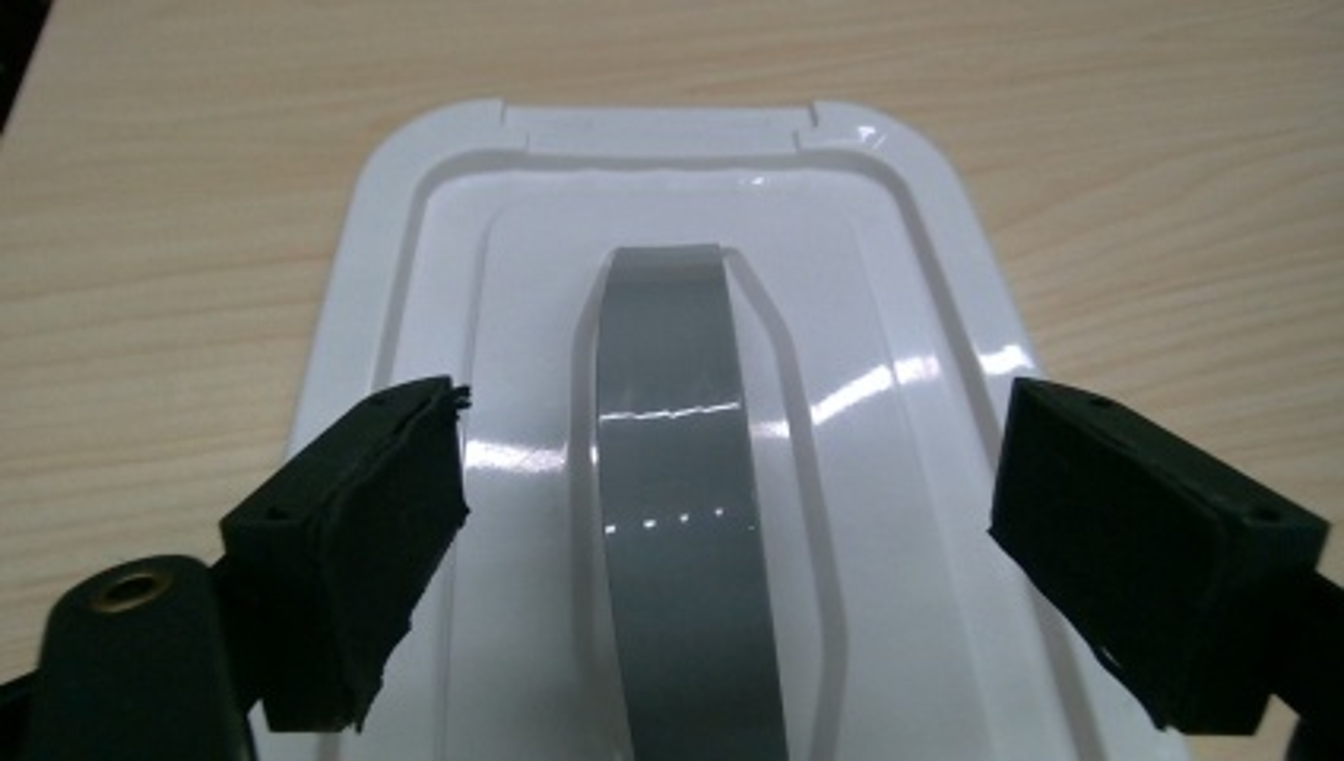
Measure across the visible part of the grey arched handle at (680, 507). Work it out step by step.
Actual size ≈ 2.5 cm
Endpoints: (599, 517), (756, 498)
Apparent size = √((756 − 599)² + (517 − 498)²) = 158 px
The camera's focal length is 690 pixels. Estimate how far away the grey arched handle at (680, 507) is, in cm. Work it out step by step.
Depth = focal length × actual size ÷ apparent size = 690 × 2.5 ÷ 158 = 10.9 cm
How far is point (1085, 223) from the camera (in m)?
0.207
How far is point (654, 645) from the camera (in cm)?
10.5
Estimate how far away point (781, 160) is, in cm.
20.2
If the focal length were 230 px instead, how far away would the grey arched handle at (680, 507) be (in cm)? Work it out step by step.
Depth = focal length × actual size ÷ apparent size = 230 × 2.5 ÷ 158 = 3.6 cm
